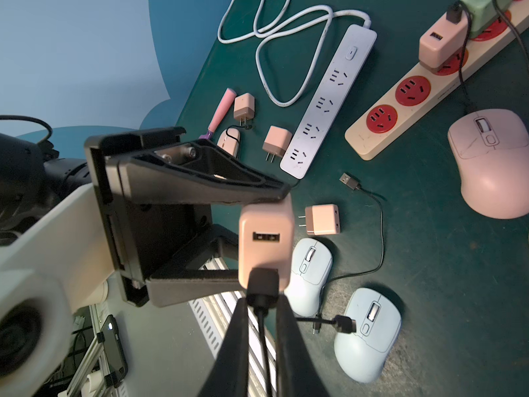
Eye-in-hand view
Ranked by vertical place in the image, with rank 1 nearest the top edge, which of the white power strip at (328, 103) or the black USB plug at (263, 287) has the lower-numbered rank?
the white power strip
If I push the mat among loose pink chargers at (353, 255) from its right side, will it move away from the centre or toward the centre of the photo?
toward the centre
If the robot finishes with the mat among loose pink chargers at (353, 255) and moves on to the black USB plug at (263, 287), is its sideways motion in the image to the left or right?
left
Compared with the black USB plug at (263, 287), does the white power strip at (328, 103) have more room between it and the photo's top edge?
no
